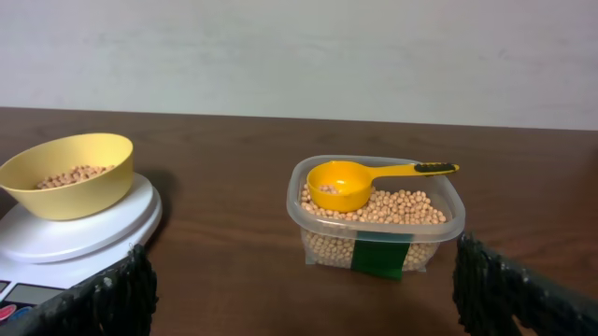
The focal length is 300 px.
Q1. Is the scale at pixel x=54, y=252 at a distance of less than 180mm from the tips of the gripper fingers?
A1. No

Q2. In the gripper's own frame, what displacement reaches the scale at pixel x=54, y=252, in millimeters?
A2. Left by 213mm, down by 107mm, forward by 135mm

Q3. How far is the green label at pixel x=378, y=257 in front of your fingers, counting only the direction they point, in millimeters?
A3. About 141mm

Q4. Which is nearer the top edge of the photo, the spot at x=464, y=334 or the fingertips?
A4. The fingertips

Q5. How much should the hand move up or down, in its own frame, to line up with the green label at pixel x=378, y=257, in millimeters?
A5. Down by 114mm

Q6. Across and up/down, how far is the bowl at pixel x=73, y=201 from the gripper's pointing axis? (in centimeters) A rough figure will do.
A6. Left by 21cm, down by 7cm

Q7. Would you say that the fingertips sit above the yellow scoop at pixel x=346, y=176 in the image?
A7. No

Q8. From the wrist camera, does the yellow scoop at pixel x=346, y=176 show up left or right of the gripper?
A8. Right

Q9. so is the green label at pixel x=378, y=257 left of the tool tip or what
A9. No

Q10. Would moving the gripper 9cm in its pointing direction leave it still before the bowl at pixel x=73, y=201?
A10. Yes

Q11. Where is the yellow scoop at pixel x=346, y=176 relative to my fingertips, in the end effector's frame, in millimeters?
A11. Right by 52mm, down by 74mm, forward by 220mm

